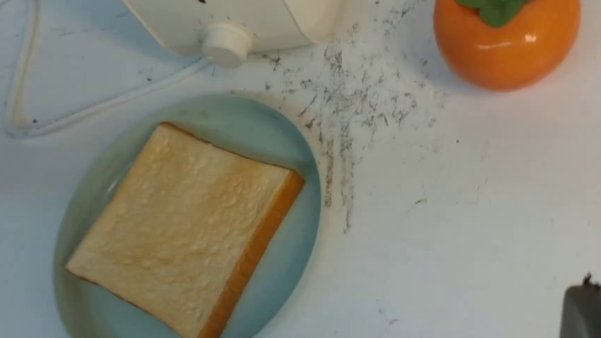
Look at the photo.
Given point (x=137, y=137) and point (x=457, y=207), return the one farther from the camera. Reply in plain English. Looking at point (x=137, y=137) and point (x=457, y=207), the one further back is point (x=137, y=137).
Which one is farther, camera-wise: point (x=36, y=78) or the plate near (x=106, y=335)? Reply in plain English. Of point (x=36, y=78) and the plate near (x=106, y=335), the camera is farther from point (x=36, y=78).
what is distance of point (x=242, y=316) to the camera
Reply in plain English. Point (x=242, y=316) is at a depth of 15.1in.
